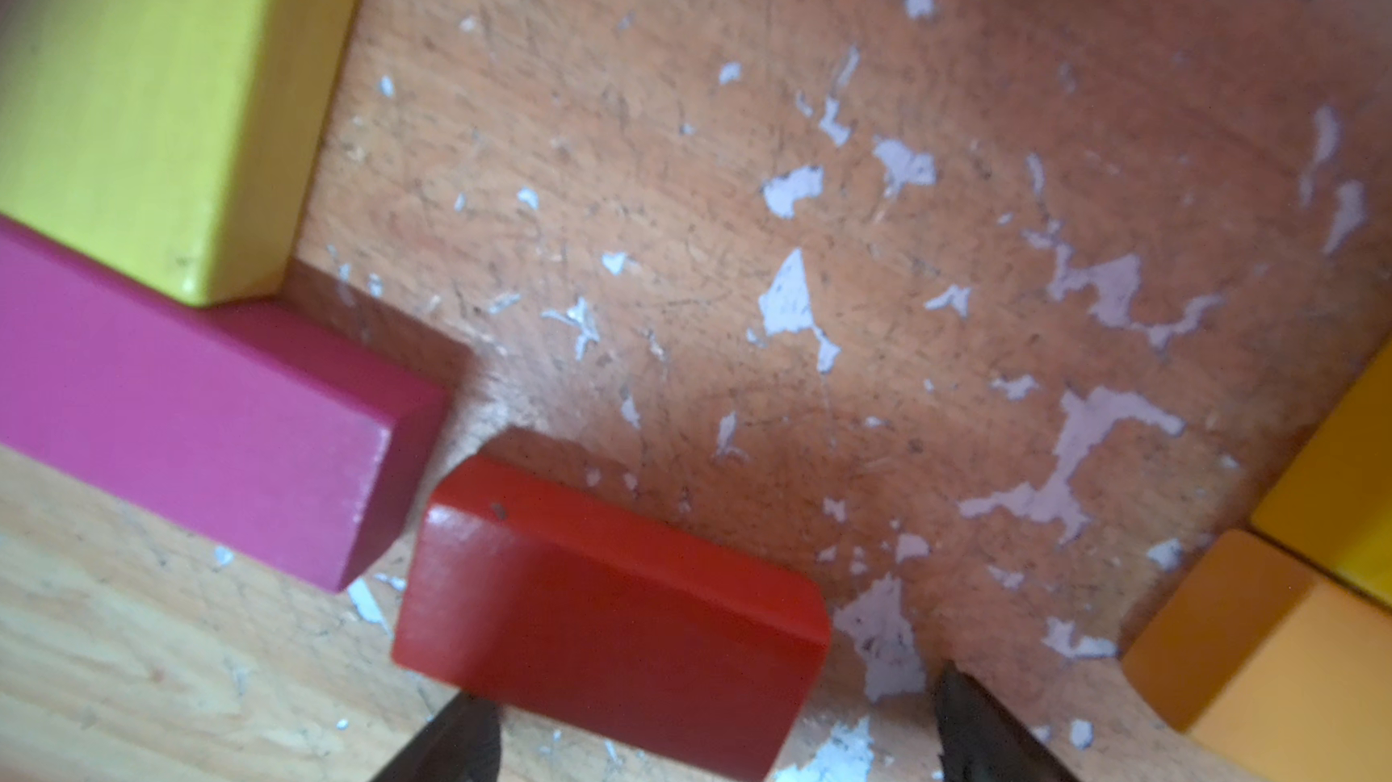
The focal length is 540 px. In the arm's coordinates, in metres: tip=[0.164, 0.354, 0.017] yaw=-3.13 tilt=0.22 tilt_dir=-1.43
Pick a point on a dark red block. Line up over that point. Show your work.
Dark red block: at (616, 613)
Spot straight below the gripper: (722, 708)
Error right in the picture: about -0.016 m
Error up in the picture: about 0.025 m
Picture right, in the arm's axes = (cos(yaw), sin(yaw)) = (cos(-3.13), sin(-3.13)) = (-1.000, -0.012)
Picture up, in the arm's axes = (-sin(yaw), cos(yaw)) = (0.012, -1.000)
Move = error right * picture right + error up * picture up = -0.016 * (-1.000, -0.012) + 0.025 * (0.012, -1.000) = (0.016, -0.025) m
Goal = tip + move = (0.164, 0.354) + (0.016, -0.025) = (0.180, 0.329) m
Distance to move = sqrt(0.016^2 + (-0.025)^2) = 0.030 m
Lined up before moving (within 0.02 m)? 0.030 >= 0.02, so no
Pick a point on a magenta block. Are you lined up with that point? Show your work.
Magenta block: at (188, 411)
Spot straight below the gripper: (722, 708)
Error right in the picture: about -0.070 m
Error up in the picture: about 0.053 m
Picture right, in the arm's axes = (cos(yaw), sin(yaw)) = (cos(-3.13), sin(-3.13)) = (-1.000, -0.012)
Picture up, in the arm's axes = (-sin(yaw), cos(yaw)) = (0.012, -1.000)
Move = error right * picture right + error up * picture up = -0.070 * (-1.000, -0.012) + 0.053 * (0.012, -1.000) = (0.071, -0.052) m
Goal = tip + move = (0.164, 0.354) + (0.071, -0.052) = (0.235, 0.302) m
Distance to move = sqrt(0.071^2 + (-0.052)^2) = 0.088 m
Lined up (within 0.02 m)? 0.088 >= 0.02, so no
